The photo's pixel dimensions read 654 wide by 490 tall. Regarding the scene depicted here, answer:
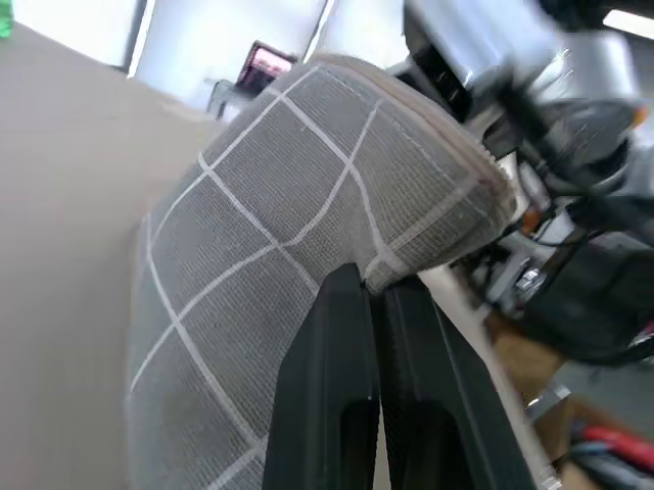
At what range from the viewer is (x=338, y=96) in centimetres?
12.1

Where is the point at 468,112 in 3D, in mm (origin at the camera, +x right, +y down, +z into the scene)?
(64, -61, 182)

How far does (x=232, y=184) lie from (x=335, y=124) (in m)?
0.046

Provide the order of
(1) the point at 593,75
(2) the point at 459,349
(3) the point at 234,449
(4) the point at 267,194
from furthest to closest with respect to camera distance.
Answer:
(1) the point at 593,75 → (4) the point at 267,194 → (3) the point at 234,449 → (2) the point at 459,349

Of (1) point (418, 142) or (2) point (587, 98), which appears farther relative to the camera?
(2) point (587, 98)

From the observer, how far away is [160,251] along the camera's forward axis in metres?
0.158

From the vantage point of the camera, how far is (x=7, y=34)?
0.525 metres

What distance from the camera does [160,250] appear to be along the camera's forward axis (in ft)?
0.517

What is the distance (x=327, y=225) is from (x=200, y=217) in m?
0.056

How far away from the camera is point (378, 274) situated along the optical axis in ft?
0.261

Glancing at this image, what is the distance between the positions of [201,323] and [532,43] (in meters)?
0.180

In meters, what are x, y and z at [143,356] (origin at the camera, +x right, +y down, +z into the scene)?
(-0.062, 0.037, 0.133)

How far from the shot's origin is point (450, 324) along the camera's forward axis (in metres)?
0.070

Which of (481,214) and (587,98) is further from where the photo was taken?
(587,98)

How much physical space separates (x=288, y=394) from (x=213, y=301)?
0.212ft

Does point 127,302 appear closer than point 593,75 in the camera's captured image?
Yes

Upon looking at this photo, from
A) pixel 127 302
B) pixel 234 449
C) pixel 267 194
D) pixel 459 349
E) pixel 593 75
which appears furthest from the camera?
pixel 593 75

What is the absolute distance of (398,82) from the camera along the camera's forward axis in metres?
0.106

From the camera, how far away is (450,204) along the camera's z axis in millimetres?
75

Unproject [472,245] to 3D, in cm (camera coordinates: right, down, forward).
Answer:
(2.9, 0.0, 8.2)

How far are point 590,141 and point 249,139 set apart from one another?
204 millimetres

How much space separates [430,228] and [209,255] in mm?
80

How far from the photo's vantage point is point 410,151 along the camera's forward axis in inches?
3.21
